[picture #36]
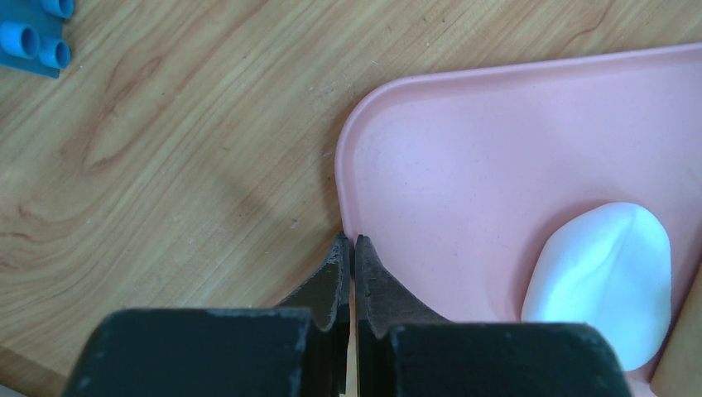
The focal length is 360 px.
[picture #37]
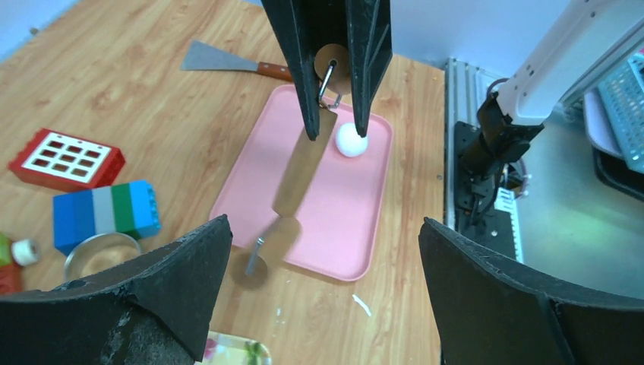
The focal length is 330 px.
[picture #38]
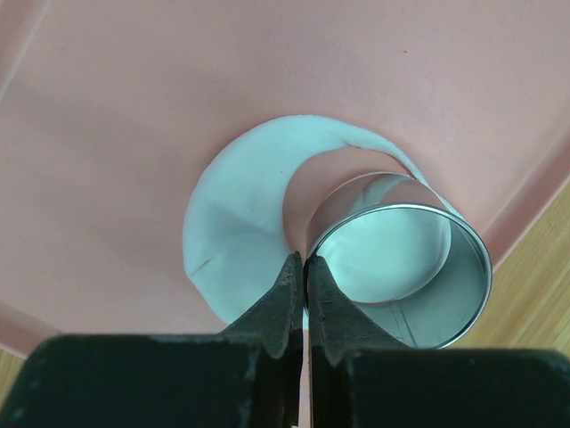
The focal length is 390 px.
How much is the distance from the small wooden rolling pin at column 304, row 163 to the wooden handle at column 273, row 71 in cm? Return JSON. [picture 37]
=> {"result_cm": 41.5}
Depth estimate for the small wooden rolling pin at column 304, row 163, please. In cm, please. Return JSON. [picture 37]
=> {"result_cm": 22.4}
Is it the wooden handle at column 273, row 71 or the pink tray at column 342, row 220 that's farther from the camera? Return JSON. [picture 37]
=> {"result": "wooden handle"}
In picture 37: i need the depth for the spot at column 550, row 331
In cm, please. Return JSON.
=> {"result_cm": 6.3}
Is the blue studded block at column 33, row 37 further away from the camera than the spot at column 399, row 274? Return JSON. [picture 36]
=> {"result": false}
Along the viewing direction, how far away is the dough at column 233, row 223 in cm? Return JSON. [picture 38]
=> {"result_cm": 15.5}
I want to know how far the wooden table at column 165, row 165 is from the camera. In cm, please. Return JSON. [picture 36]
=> {"result_cm": 13.5}
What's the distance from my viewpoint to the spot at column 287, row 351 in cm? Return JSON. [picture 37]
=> {"result_cm": 37.4}
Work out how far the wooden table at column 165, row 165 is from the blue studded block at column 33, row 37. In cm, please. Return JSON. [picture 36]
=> {"result_cm": 5.2}
